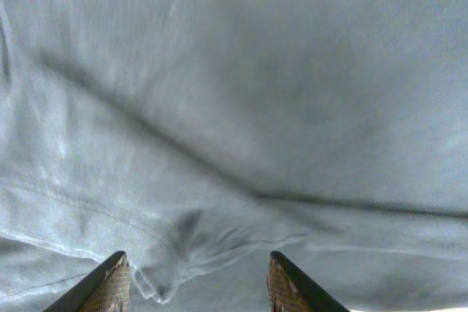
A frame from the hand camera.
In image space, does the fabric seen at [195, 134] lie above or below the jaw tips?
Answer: Above.
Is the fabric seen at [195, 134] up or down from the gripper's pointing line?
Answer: Up.
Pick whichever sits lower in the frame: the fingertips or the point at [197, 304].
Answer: The point at [197, 304].
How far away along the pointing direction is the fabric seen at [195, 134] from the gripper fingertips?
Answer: 6 cm.
